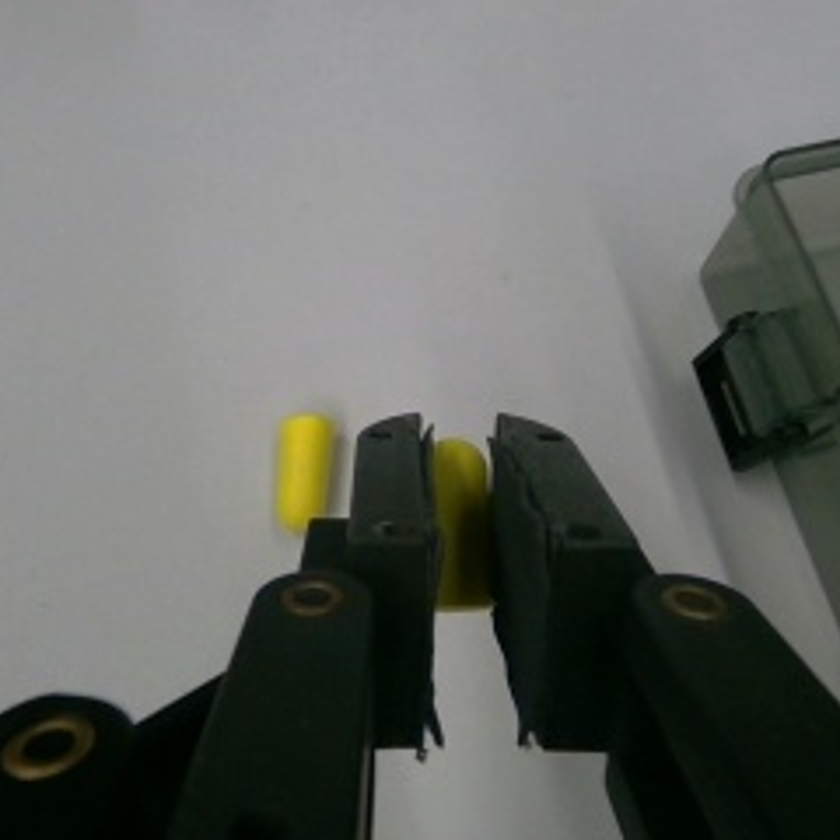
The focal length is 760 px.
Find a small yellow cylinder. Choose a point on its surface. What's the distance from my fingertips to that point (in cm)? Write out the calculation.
Where the fingertips would meet: at (440, 464), depth ≈ 11.2 cm
Small yellow cylinder: at (306, 432), depth ≈ 16.6 cm
Ahead = object depth − fingertip depth = 16.6 − 11.2 = 5.4 cm
Right of the fingertips ≈ -2.5 cm
Down from the fingertips ≈ -0.4 cm
Straight-line distance = √(ahead² + right² + down²) = √(5.4² + (-2.5)² + (-0.4)²) = 6.0 cm
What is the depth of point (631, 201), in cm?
19.4
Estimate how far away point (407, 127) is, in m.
0.206
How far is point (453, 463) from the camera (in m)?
0.087
